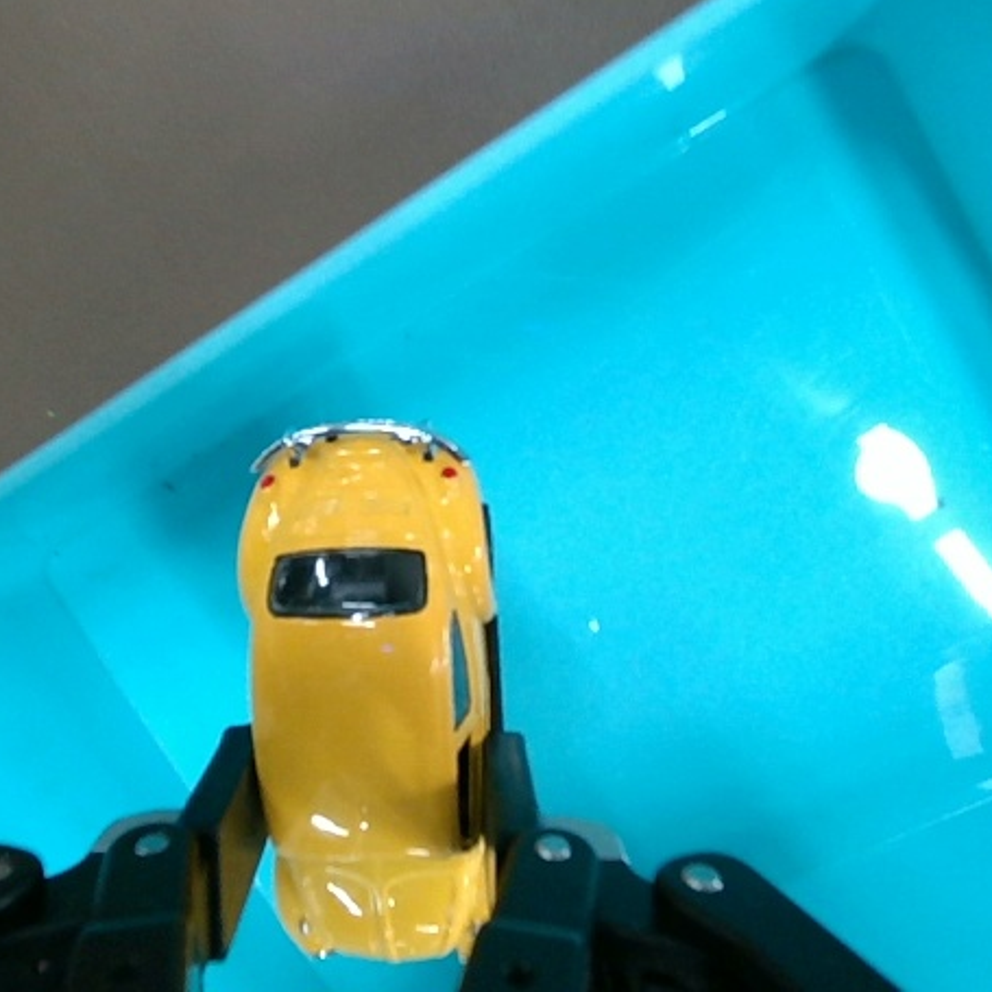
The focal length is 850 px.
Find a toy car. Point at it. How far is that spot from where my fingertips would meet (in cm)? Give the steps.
Where the fingertips would meet: at (379, 779), depth: about 16.4 cm
Toy car: at (367, 709), depth: about 13.4 cm
Ahead = object depth - fingertip depth = 13.4 - 16.4 = -3.0 cm
Right of the fingertips: about 0.0 cm
Down from the fingertips: about -2.2 cm
Total distance = sqrt(ahead^2 + right^2 + down^2) = sqrt((-3.0)^2 + 0.0^2 + (-2.2)^2) = 3.7 cm
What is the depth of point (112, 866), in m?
0.11
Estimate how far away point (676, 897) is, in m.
0.10
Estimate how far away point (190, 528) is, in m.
0.27
